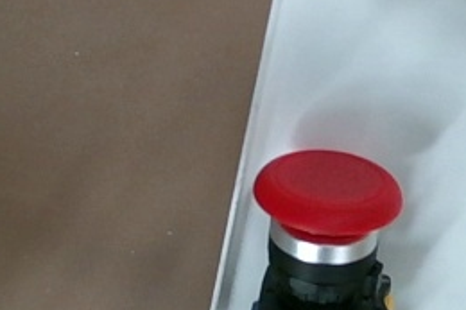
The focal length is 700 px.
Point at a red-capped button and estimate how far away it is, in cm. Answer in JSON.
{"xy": [330, 198], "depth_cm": 18.0}
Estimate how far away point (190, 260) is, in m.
0.391
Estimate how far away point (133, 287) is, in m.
0.399
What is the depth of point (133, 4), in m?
0.345
